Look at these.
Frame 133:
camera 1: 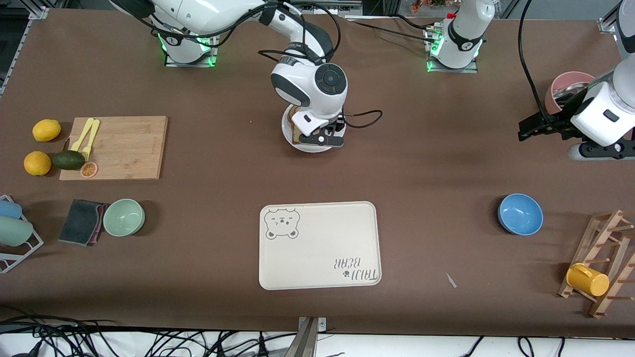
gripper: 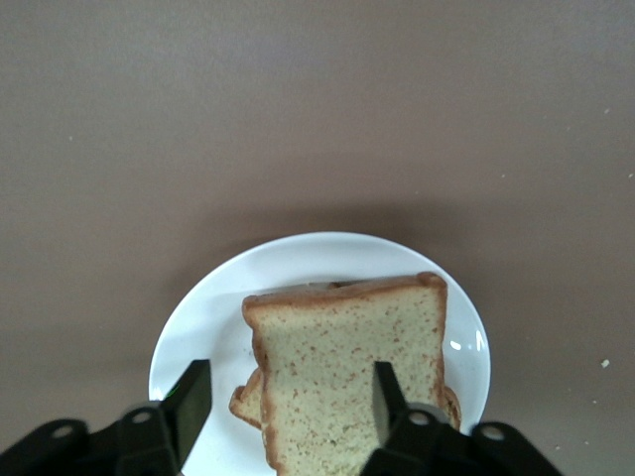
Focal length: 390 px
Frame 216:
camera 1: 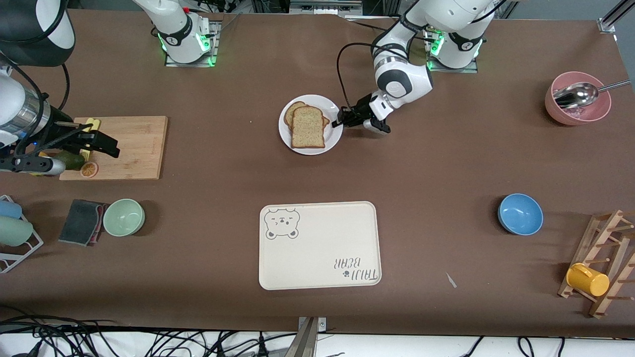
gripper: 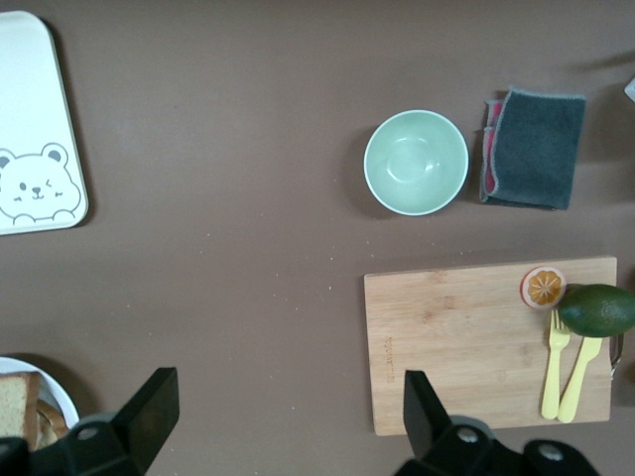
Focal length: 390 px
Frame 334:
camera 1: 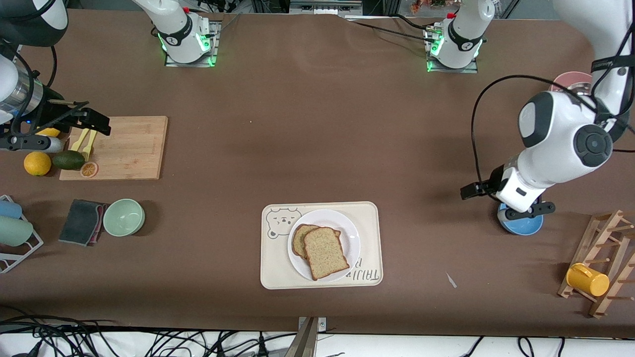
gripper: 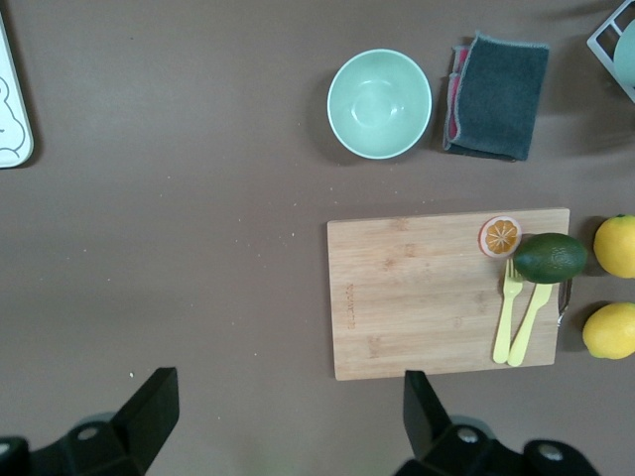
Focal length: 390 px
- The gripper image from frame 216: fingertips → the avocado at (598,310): 44 cm
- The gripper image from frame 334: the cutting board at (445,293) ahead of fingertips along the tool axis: 37 cm
